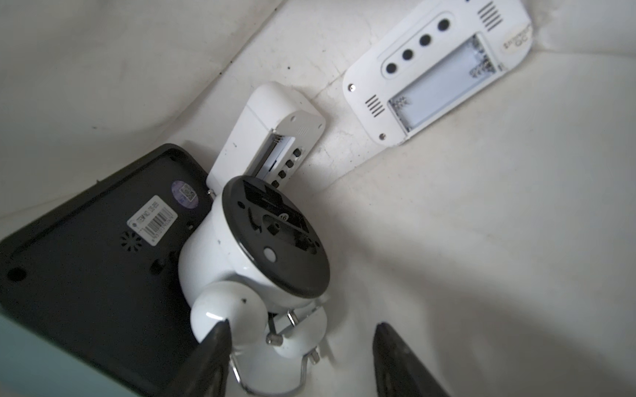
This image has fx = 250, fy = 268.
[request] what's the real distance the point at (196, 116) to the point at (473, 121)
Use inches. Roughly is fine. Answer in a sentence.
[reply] Measured in 3D, the distance from the point at (196, 116) to the point at (473, 121) is 7 inches.
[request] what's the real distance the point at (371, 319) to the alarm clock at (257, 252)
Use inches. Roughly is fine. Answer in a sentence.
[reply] Measured in 3D, the distance from the point at (371, 319) to the alarm clock at (257, 252) is 3 inches.
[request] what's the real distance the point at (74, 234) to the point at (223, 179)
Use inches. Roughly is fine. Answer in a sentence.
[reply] Measured in 3D, the distance from the point at (74, 234) to the point at (223, 179) is 3 inches.
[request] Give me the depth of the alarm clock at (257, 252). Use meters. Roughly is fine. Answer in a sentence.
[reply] The estimated depth of the alarm clock at (257, 252) from the camera is 0.12 meters.
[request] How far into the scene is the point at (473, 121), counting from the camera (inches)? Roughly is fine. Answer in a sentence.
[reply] Seen from the camera, the point at (473, 121) lies at a depth of 6 inches.
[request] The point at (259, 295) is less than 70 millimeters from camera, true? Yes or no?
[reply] no
